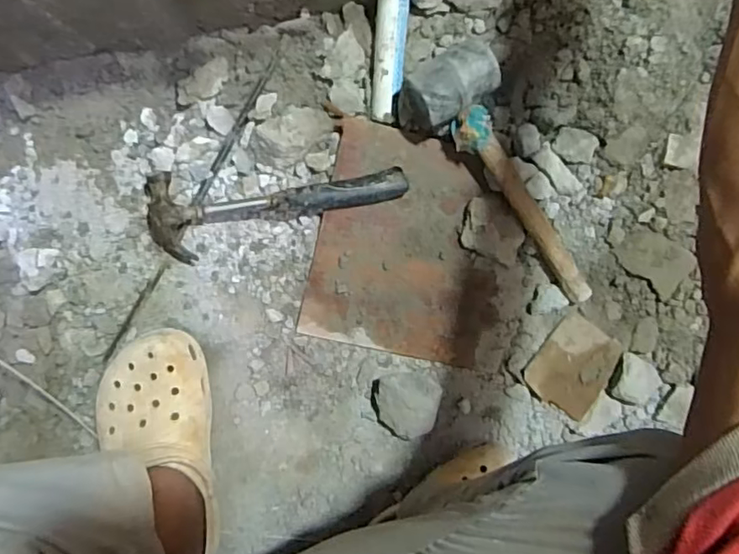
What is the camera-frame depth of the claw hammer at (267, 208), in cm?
60.0
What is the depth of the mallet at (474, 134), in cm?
59.2
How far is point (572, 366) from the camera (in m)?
0.644
